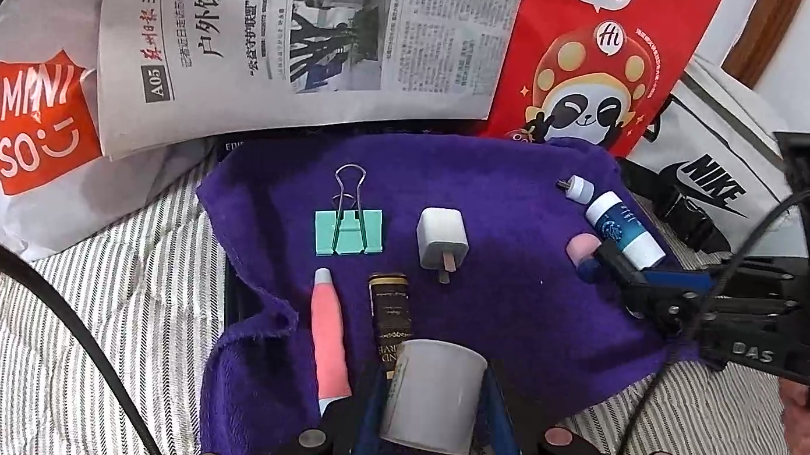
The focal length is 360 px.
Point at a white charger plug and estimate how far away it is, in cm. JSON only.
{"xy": [440, 230], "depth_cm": 21.2}
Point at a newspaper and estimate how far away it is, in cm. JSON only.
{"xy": [259, 2], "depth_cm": 13.6}
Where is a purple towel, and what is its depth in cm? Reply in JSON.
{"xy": [518, 304], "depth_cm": 22.9}
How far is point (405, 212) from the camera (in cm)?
25.0
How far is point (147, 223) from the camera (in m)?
0.196
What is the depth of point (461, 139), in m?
0.267
